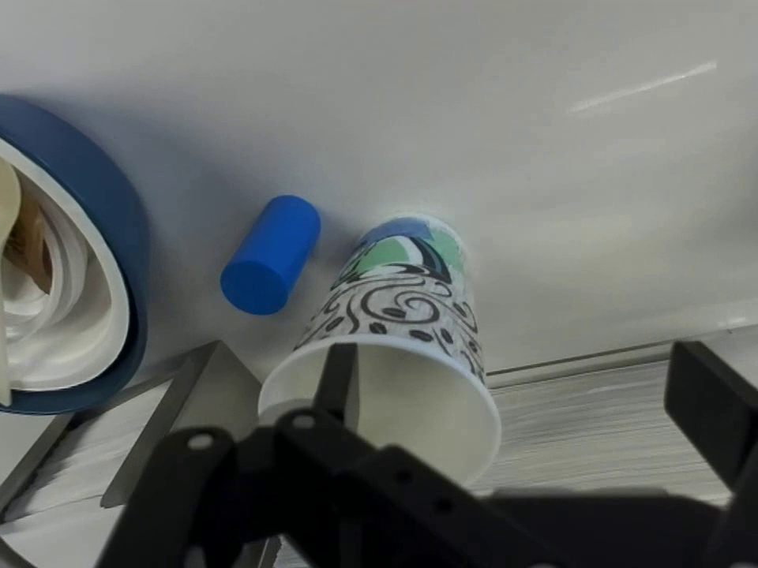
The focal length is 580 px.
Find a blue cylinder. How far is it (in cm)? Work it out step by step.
Position in the image: (265, 265)
Edge pixels: (243, 240), (302, 269)
Apparent size = √((302 − 243)² + (269 − 240)²) = 66 px
True size ≈ 2.8 cm
Distance = focal length × true size ÷ apparent size = 580 × 2.8 ÷ 66 = 24.6 cm
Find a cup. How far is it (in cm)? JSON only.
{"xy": [395, 310], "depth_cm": 20.2}
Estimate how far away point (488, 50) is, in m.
0.236
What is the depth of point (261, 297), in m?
0.243
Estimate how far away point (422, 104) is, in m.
0.252
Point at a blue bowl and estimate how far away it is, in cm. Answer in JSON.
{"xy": [51, 143], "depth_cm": 24.1}
